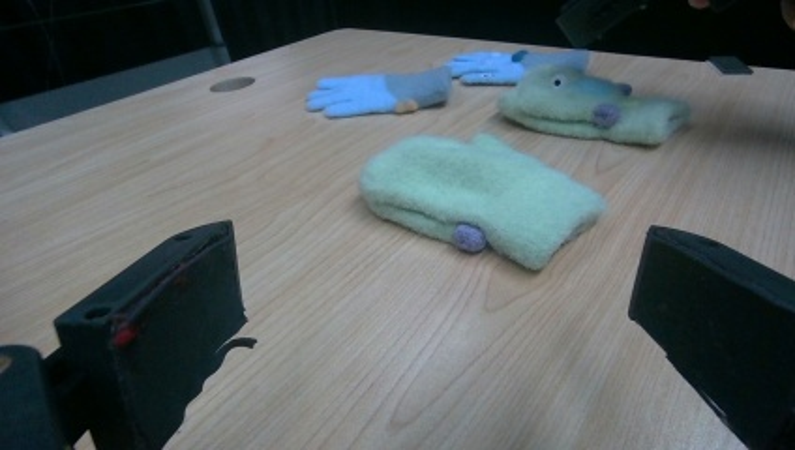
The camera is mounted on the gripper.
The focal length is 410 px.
If the picture loses rows of pixels from its top, does the blue glove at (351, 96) outlast the light green mitten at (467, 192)? Format: JSON
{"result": "no"}

Would `dist(the blue glove) > dist(the light green mitten)` evaluate to true, with dist measured from the camera? Format: JSON
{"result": "yes"}

